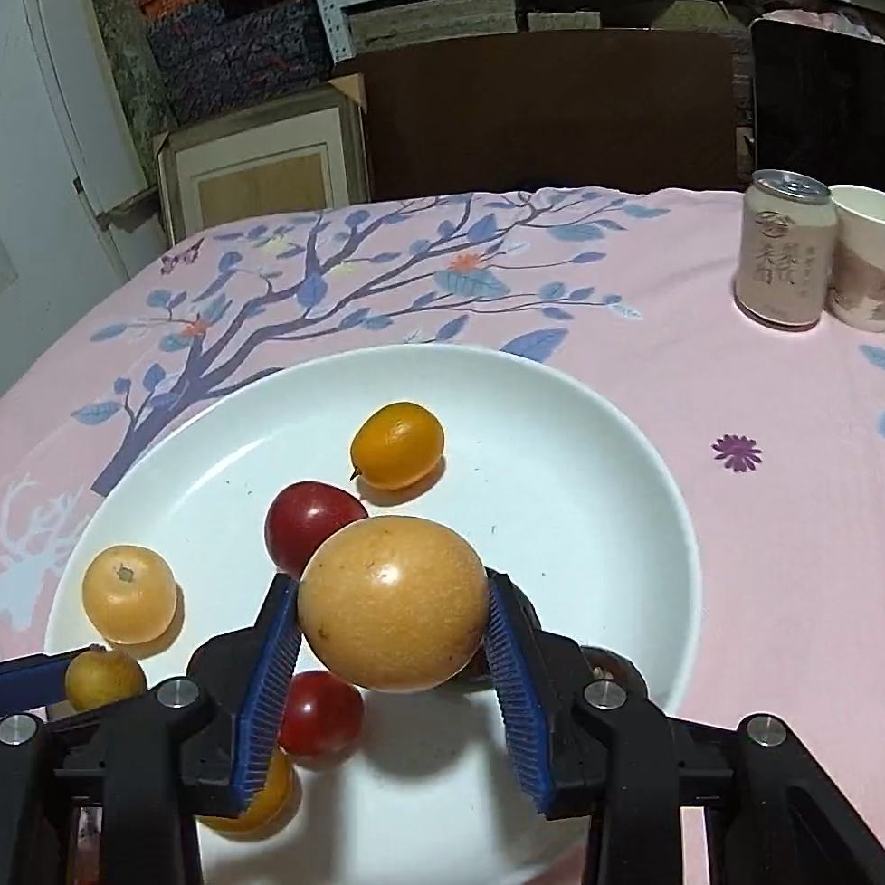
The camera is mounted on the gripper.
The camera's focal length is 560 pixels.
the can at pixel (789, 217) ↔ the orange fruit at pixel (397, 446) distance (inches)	10.3
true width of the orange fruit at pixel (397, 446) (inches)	1.6
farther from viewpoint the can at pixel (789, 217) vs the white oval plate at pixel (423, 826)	can
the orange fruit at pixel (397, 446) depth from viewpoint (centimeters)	23.0
